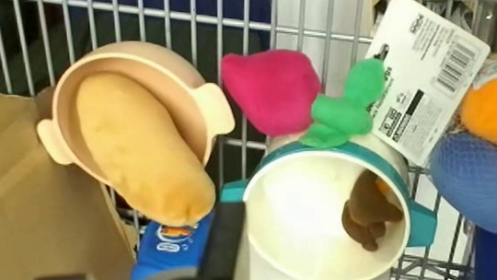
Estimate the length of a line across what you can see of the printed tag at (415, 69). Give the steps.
Actual span ≈ 10.0 cm
Opposite edges: (378, 137), (444, 18)
Span in the image = sqrt((444 - 378)^2 + (137 - 18)^2) = 136 px
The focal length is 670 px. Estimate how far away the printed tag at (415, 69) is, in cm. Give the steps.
Depth = focal length * actual span / span in the image = 670 * 10.0 / 136 = 49.3 cm
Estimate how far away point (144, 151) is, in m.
0.470
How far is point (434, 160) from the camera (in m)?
0.472
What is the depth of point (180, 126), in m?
0.498
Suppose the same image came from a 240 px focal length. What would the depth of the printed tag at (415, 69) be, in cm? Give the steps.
Depth = focal length * actual span / span in the image = 240 * 10.0 / 136 = 17.6 cm
